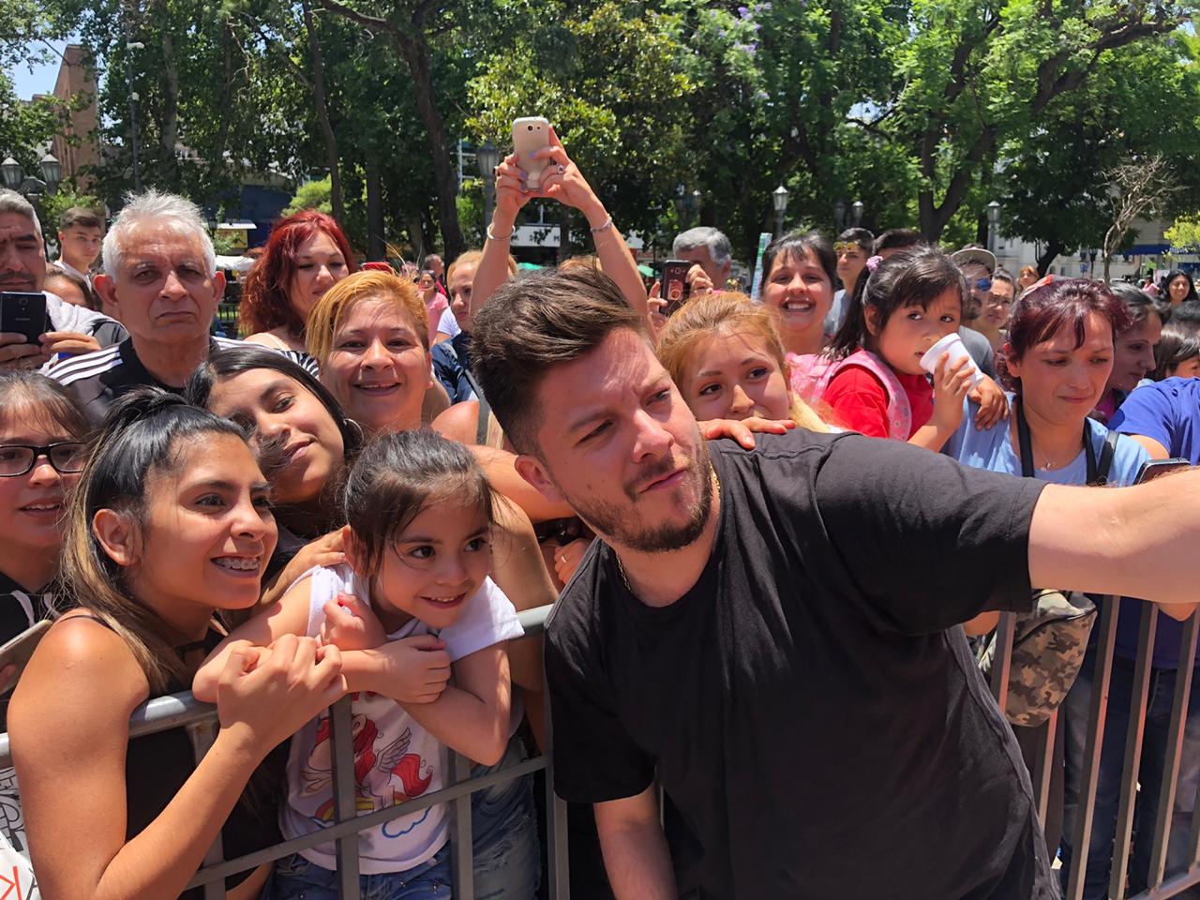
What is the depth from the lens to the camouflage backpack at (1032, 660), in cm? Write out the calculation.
Edge pixels: (990, 679), (1086, 596)
True span across the line of sight ≈ 29.2 cm
Apparent span = √((1086 - 990)² + (679 - 596)²) = 127 px
Focal length ≈ 920 px
Distance = focal length · true span / apparent span = 920 · 29.2 / 127 = 211.5 cm
